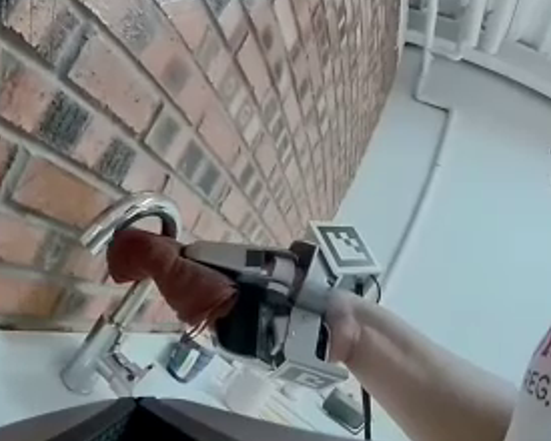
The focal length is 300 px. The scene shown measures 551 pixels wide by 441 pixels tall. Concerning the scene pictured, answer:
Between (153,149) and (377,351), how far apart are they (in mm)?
317

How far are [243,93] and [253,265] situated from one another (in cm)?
30.2

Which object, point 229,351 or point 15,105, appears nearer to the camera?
point 15,105

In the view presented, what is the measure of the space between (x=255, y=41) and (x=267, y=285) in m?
0.364

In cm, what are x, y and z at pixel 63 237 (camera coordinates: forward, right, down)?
(26.2, -21.7, 1.4)

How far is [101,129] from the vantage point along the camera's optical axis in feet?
0.855

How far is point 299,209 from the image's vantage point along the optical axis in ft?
3.410

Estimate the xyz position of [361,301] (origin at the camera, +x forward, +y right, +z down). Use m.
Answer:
(0.301, 0.084, 0.074)

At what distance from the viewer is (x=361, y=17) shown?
0.870 metres

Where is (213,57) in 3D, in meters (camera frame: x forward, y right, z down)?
(0.376, -0.065, -0.212)

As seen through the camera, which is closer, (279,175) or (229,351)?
(229,351)

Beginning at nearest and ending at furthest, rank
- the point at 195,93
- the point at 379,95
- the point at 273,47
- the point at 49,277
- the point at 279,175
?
the point at 49,277, the point at 195,93, the point at 273,47, the point at 279,175, the point at 379,95

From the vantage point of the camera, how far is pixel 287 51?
547 millimetres

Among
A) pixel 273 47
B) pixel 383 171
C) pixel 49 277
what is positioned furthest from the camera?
pixel 383 171

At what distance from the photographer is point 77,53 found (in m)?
0.207

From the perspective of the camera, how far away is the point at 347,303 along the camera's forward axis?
290 mm

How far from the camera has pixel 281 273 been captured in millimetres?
293

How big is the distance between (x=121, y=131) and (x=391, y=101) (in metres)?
1.762

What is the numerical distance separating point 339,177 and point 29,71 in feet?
4.263

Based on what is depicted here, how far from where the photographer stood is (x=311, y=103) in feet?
2.458

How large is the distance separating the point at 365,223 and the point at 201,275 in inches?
57.15

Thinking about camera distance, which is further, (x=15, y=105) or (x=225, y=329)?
(x=225, y=329)

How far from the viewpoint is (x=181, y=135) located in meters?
0.378
